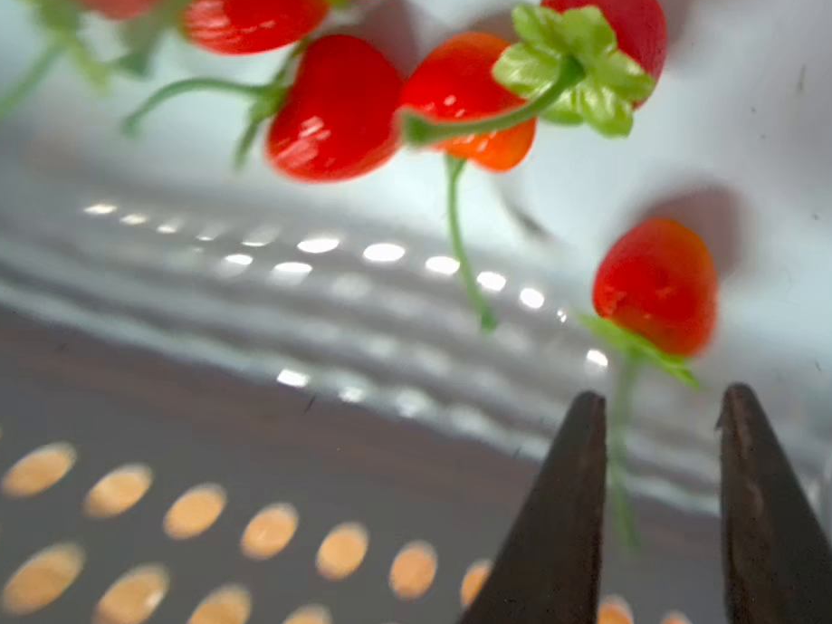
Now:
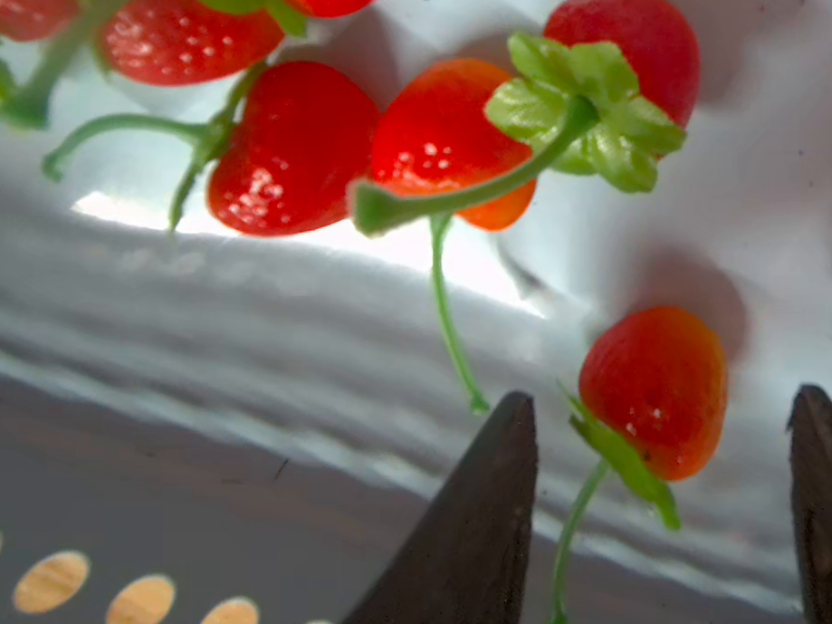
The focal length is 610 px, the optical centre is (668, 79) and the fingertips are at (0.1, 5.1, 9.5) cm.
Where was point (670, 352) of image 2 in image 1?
[673, 249]
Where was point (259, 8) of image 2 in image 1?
out of view
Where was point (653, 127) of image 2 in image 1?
[630, 77]
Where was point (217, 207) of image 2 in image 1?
[273, 153]
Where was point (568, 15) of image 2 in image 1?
out of view
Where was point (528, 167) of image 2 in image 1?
[529, 107]
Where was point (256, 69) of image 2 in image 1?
[304, 42]
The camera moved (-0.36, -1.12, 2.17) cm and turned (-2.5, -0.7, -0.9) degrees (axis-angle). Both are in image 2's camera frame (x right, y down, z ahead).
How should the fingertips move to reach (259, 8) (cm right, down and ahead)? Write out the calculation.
In image 1: out of view, so can't triangulate
Depth by eye ≈ 8.4 cm
Right of the camera = (x − centre x) × depth / focal length = (259 − 668) × 8.4 / 610 = -5.6 cm
Down from the camera = (y − centre y) × depth / focal length = (8 − 79) × 8.4 / 610 = -1.0 cm
Offset = (right, down, depth) − fingertips = (-5.6, -1.0, 8.4) − (0.1, 5.1, 9.5) = (-5.7, -6.1, -1.1) cm
Would the fingertips close on that exact spot? no
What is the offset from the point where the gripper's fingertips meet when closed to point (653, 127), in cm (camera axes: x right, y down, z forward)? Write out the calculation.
In image 1: (630, 77)
Lens distortion: small
Corrected for the turn = (630, 77) rotated by (2.5, 0.7, 0.9) degrees = (638, 50)
Shift in y = 50 − 127 = -77 px
Pixels from centre = 50 − 79 = -29 px
Depth = (focal length × move down − pixels from centre × move ahead) / shift = (610 × (-1.12) − (-29) × 2.17) / (-77) = (-683.2 − (-62.93)) / (-77) = -620.27 / (-77) = 8.1 cm
Right of the camera = (x − centre x) × depth / focal length = (653 − 668) × 8.1 / 610 = -0.2 cm
Down from the camera = (y − centre y) × depth / focal length = (127 − 79) × 8.1 / 610 = 0.6 cm
Offset = (right, down, depth) − fingertips = (-0.2, 0.6, 8.1) − (0.1, 5.1, 9.5) = (-0.3, -4.5, -1.4) cm
Would the fingertips close on that exact spot? no
